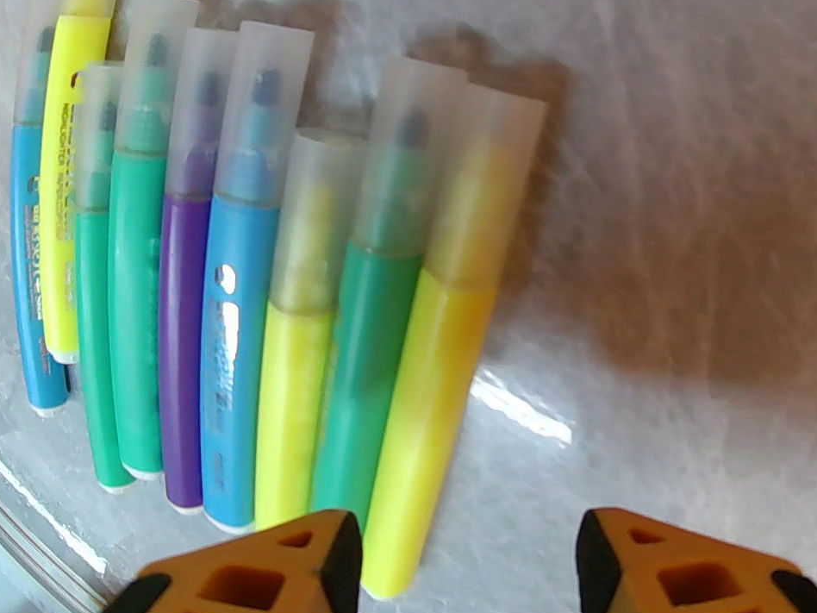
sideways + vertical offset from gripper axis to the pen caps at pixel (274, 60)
left 3.7 cm and up 6.6 cm
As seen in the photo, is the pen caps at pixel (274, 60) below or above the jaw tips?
above
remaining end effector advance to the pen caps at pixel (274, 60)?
5.1 cm
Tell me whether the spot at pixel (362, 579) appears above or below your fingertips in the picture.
below
